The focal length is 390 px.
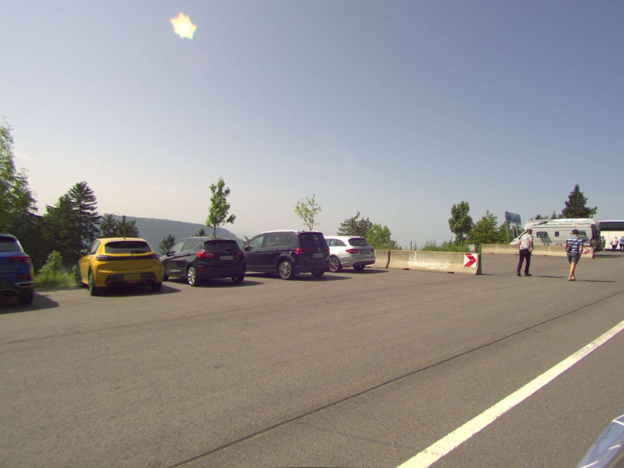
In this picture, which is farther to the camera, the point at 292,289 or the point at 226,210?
the point at 226,210

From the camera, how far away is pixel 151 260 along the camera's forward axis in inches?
404

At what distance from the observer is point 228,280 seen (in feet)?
42.1

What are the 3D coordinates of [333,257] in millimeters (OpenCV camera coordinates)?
(879, 901, 15706)

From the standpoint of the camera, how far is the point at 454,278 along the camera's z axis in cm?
1297

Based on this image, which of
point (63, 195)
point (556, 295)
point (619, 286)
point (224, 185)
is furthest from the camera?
point (63, 195)

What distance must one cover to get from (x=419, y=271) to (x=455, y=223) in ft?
74.8

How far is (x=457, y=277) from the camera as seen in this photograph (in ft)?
43.1

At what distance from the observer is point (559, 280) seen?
1269 centimetres

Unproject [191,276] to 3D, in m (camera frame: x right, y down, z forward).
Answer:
(-3.61, 1.23, 11.67)

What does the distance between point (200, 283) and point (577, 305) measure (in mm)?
10082

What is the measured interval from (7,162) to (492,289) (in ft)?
49.5

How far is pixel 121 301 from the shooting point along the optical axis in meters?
8.66

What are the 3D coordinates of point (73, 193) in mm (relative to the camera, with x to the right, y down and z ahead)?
(-47291, -7805, 76815)

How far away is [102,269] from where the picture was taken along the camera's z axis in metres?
9.61

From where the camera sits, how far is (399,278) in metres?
13.0

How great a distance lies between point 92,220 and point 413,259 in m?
78.1

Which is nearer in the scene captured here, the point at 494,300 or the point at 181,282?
the point at 494,300

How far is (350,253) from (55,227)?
82.3 m

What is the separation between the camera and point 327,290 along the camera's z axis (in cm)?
1006

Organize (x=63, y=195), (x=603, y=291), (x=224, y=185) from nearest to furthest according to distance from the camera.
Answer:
(x=603, y=291) < (x=224, y=185) < (x=63, y=195)

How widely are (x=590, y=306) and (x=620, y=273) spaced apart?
32.5 feet

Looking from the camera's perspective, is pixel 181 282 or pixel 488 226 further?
pixel 488 226
